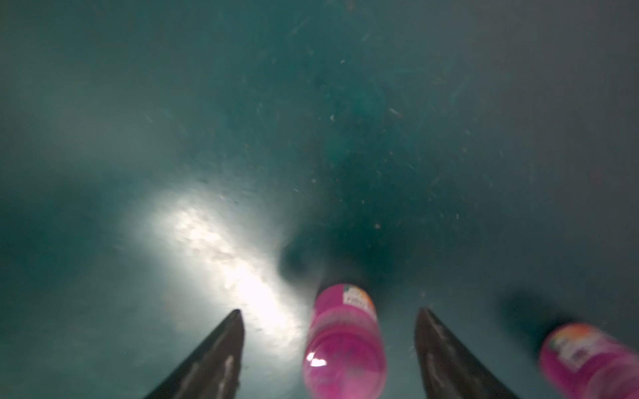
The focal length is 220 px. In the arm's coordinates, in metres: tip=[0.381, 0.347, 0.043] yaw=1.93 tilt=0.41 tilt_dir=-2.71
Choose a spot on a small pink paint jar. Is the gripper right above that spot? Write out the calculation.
Small pink paint jar: pixel (345, 344)
Spot straight below the gripper: (327, 322)
Gap right in the image: about 0.007 m
Gap up in the image: about -0.001 m
Image right, in the arm's axes = (cos(yaw), sin(yaw)) = (cos(1.93), sin(1.93)) = (-0.352, 0.936)
Image up, in the arm's axes = (-sin(yaw), cos(yaw)) = (-0.936, -0.352)
Move = gap right * image right + gap up * image up = 0.007 * (-0.352, 0.936) + (-0.001) * (-0.936, -0.352) = (-0.002, 0.007) m
Goal = tip + move = (0.381, 0.347) + (-0.002, 0.007) = (0.379, 0.354) m
Length of the move = sqrt((-0.002)^2 + 0.007^2) = 0.007 m
Lined up (within 0.02 m)? 0.007 < 0.02, so yes
